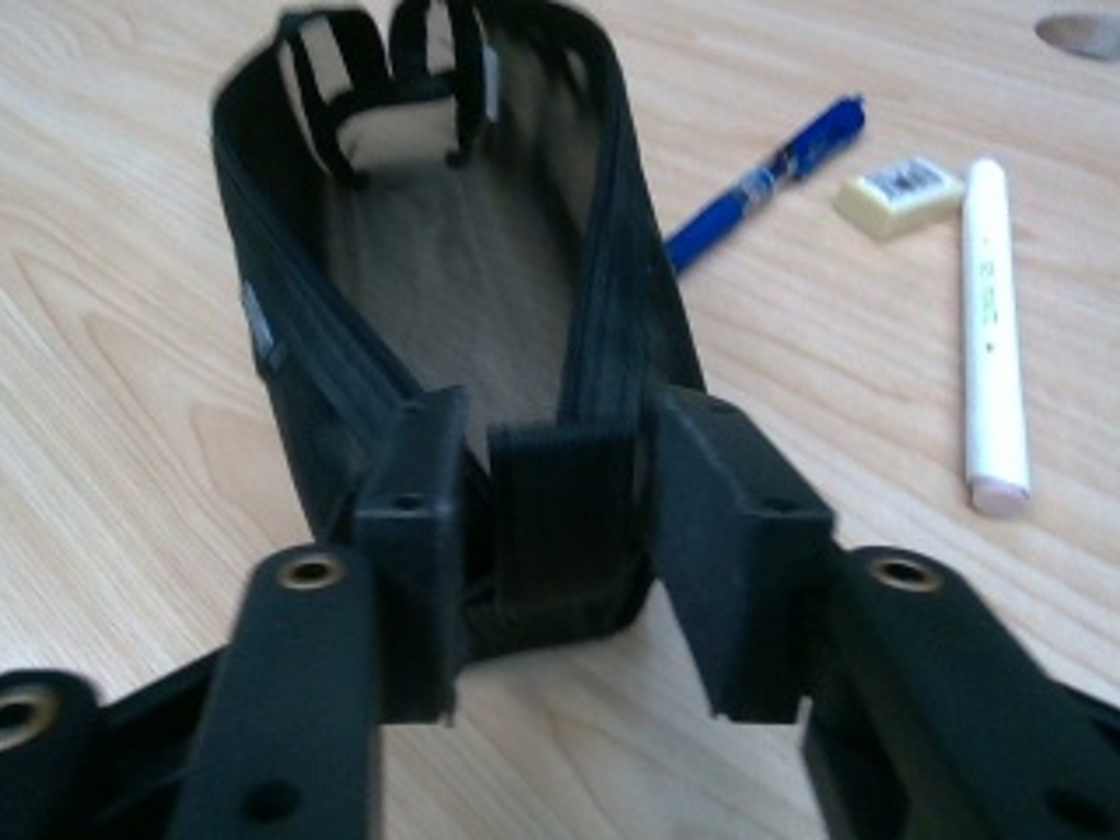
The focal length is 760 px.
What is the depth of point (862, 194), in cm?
24.6
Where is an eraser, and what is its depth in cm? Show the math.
Location: (904, 194)
Edges: (845, 216), (958, 178)
Size in pixels = √((958 − 845)² + (216 − 178)²) = 119 px
Real size ≈ 3.7 cm
Distance = focal length × real size ÷ size in pixels = 760 × 3.7 ÷ 119 = 23.6 cm
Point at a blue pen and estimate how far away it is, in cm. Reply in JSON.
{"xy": [834, 131], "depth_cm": 27.7}
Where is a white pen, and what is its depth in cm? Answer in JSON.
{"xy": [999, 481], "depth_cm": 17.4}
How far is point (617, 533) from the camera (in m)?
0.10
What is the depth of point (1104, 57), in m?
0.32
